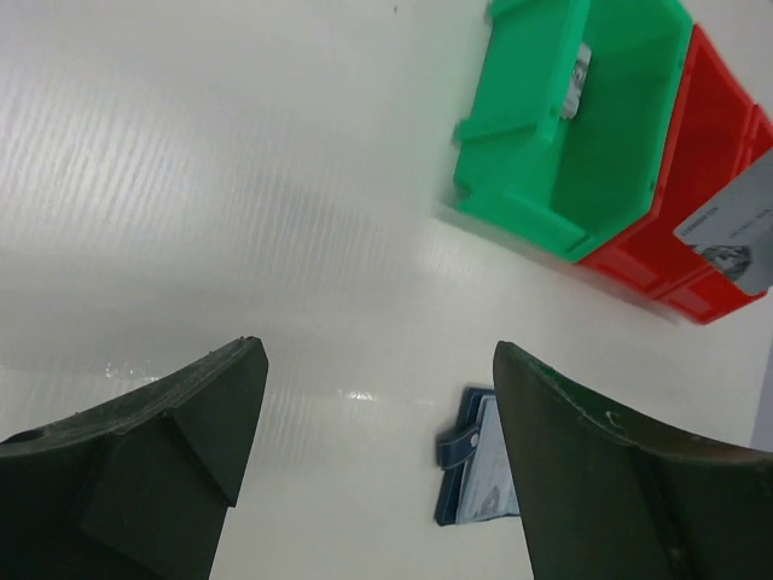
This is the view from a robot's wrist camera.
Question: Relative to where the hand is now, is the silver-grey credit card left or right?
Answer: Right

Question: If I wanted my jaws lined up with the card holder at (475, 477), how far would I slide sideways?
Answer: Right by 0.065 m

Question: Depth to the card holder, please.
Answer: About 0.343 m

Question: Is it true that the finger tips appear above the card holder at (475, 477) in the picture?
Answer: Yes

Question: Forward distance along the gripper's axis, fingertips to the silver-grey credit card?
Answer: About 0.099 m

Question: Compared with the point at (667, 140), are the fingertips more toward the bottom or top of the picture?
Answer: Bottom

